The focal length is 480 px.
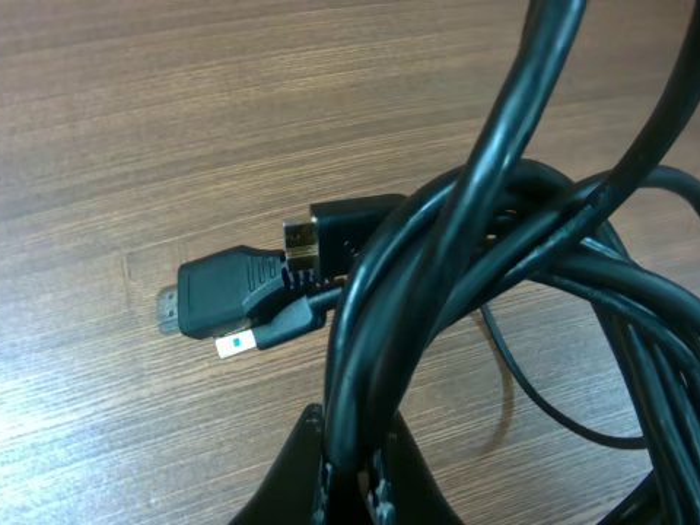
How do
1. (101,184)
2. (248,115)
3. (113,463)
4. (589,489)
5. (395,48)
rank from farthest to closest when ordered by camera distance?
(395,48), (248,115), (101,184), (589,489), (113,463)

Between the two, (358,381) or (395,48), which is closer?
(358,381)

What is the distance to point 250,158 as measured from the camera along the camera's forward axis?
1.120ft

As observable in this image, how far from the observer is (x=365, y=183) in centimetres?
34.3

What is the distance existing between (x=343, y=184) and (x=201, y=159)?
0.335ft

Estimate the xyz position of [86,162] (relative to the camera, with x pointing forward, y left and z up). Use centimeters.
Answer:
(32.7, 18.2, 6.9)

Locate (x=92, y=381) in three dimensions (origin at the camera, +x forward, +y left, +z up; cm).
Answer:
(27.5, 15.0, -6.9)

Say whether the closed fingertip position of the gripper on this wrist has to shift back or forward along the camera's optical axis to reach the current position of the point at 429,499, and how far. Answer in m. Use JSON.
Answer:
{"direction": "back", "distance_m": 0.036}

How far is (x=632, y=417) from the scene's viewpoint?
0.982 feet

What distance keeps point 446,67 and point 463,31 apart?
0.047 metres

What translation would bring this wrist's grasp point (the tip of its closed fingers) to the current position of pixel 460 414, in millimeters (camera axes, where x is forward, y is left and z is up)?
(194, -68, -60)

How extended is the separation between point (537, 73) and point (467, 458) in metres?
0.264

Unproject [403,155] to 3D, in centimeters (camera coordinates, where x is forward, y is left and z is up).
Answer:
(35.6, -4.0, 8.1)

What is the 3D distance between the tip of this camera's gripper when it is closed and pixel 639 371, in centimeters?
7.7

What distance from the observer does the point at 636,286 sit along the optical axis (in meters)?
0.105

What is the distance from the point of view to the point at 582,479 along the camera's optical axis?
0.283 metres

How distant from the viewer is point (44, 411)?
26.7 cm

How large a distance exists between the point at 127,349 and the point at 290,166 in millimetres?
162

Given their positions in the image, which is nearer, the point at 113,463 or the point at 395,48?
the point at 113,463

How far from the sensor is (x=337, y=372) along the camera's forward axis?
0.085 m

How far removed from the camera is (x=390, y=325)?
3.26 inches

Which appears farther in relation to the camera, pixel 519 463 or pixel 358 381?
pixel 519 463

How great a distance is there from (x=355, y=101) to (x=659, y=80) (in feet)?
0.906

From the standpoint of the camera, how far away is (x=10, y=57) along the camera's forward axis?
353 mm

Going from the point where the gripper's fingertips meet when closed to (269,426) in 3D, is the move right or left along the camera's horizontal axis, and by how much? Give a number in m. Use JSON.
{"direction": "left", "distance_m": 0.047}

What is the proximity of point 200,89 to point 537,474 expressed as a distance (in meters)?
0.352

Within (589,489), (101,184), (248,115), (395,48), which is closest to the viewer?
(589,489)
